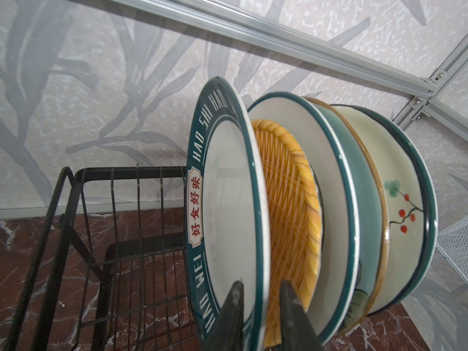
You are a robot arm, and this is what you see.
the yellow woven plate @ (294, 208) height off gripper centerline, wrist view (metres; count up as positive) ... 0.01
tool tip to the yellow woven plate @ (294, 208) along axis (metres) ... 0.05
required lateral move for the yellow woven plate @ (294, 208) ... right
